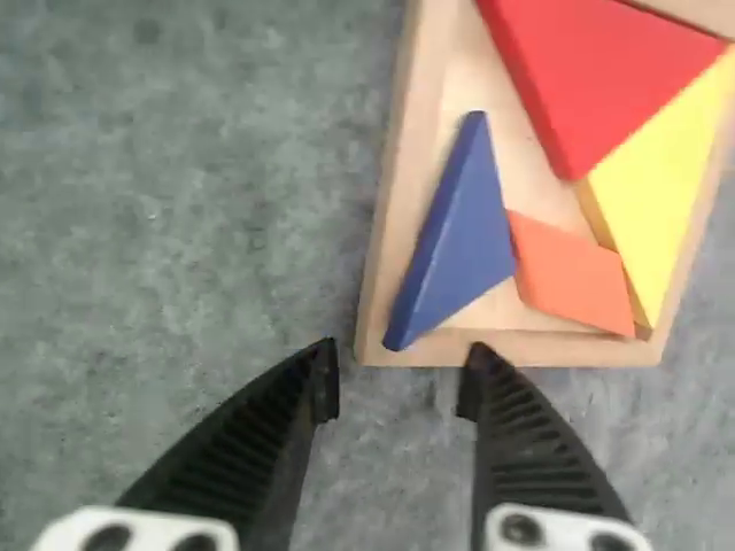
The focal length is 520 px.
The point at (310, 497) is how far from the camera? Measure in centimetres.
16.8

From where this photo was taken, how far away is the purple triangle near (459, 235)? Measure in centimetres.
14.8

From the camera, how far is the point at (363, 428)? Measure in centimetres.
16.9

Which has the lower depth value, the point at (695, 331) or the point at (40, 273)?
point at (40, 273)

Work out whether the point at (55, 480) or the point at (348, 494) is the more distant one.
point at (348, 494)

Please report the distance between the lens and the point at (240, 158). Measure in centimetres.
13.2

